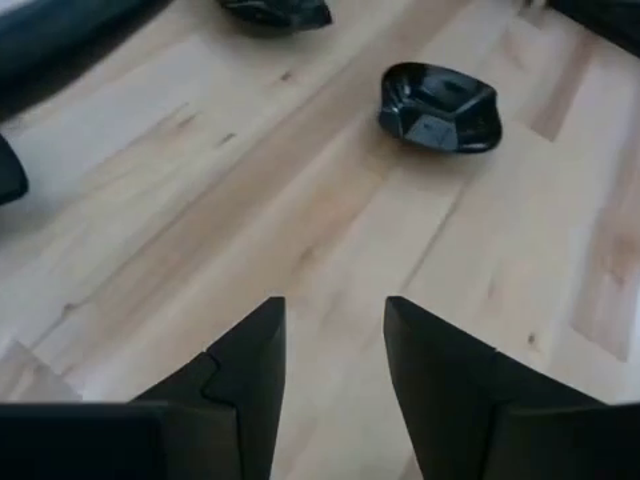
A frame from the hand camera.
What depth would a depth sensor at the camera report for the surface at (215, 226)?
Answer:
238 mm
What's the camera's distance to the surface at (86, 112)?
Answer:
255 mm
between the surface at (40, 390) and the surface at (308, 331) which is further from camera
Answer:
The surface at (308, 331)
